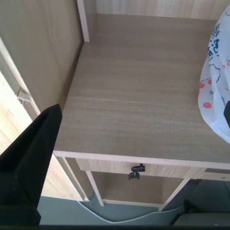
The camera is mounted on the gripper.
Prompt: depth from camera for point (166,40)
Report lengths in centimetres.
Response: 58 centimetres

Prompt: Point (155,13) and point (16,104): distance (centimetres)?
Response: 49 centimetres

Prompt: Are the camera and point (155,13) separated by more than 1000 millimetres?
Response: No

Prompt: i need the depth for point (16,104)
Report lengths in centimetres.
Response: 35 centimetres

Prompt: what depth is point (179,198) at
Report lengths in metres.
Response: 0.99 metres

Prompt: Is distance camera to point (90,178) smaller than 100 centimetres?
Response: Yes

